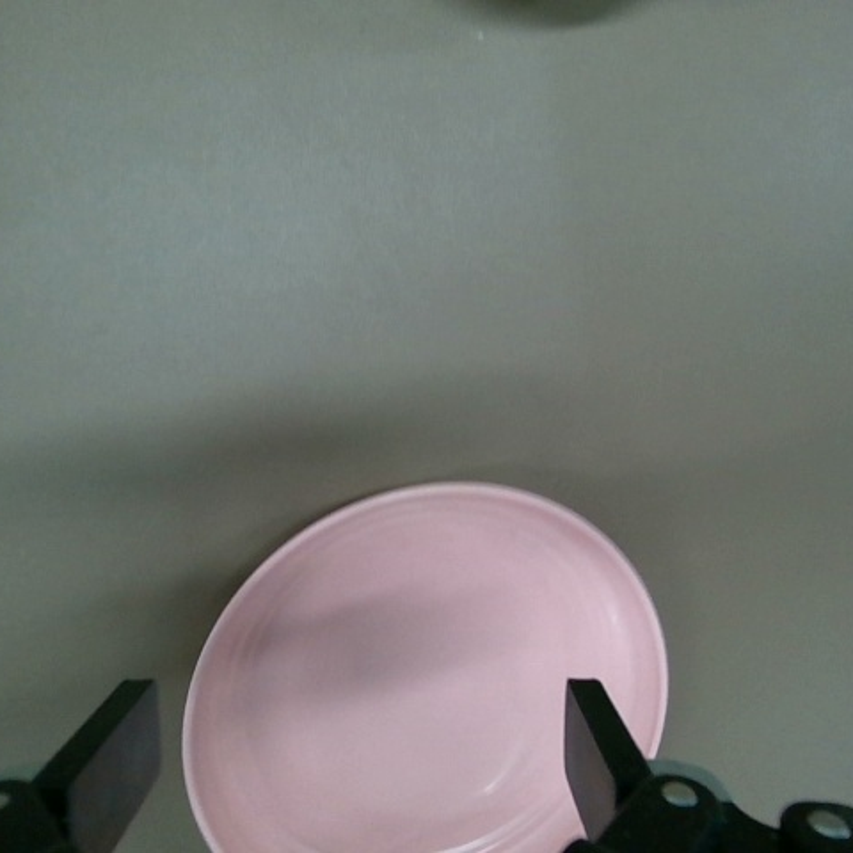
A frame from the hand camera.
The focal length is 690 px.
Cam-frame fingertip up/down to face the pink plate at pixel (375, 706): down
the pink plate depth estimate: 290 mm
